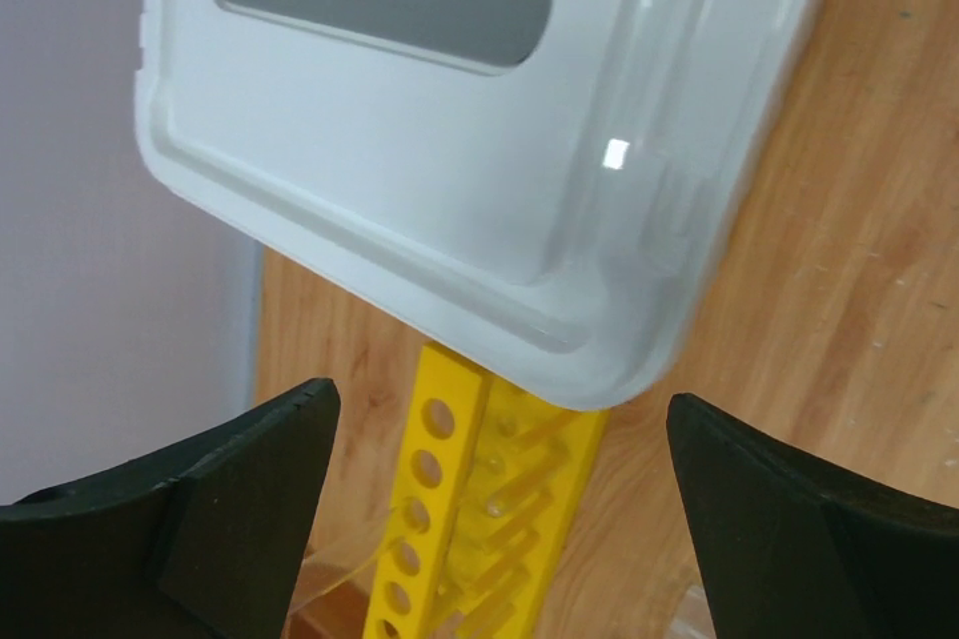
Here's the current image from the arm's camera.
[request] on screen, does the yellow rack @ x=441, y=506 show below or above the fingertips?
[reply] Below
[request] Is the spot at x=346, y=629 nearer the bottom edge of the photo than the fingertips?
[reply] Yes
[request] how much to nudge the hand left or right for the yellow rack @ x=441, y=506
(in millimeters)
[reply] Left: 32 millimeters
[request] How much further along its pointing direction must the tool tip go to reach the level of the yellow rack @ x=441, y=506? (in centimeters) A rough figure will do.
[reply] 4 centimeters
